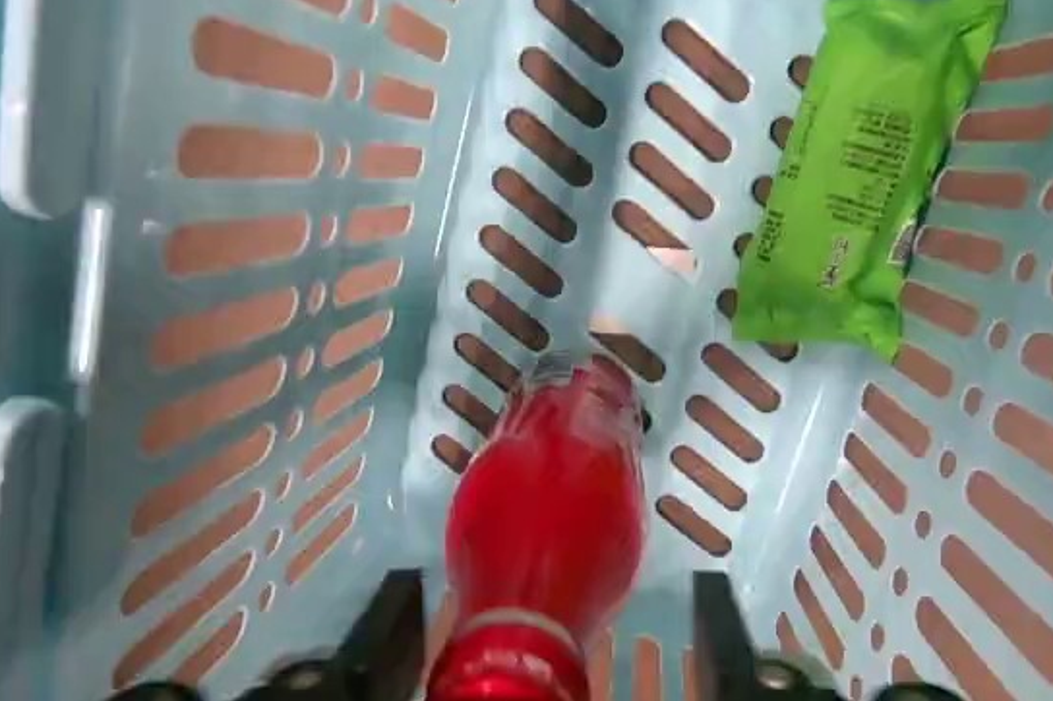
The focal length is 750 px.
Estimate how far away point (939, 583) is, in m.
0.201
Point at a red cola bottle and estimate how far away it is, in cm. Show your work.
Location: (544, 547)
Opposite edges: (446, 564), (626, 592)
Span in the image = √((626 − 446)² + (592 − 564)²) = 182 px
Real span ≈ 4.0 cm
Depth = focal length × real span ÷ span in the image = 750 × 4.0 ÷ 182 = 16.5 cm
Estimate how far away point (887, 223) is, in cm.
23.1
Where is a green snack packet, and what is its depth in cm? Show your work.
Location: (862, 167)
Opposite edges: (791, 134), (935, 180)
Span in the image = √((935 − 791)² + (180 − 134)²) = 151 px
Real span ≈ 4.7 cm
Depth = focal length × real span ÷ span in the image = 750 × 4.7 ÷ 151 = 23.3 cm
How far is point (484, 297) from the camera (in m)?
0.288
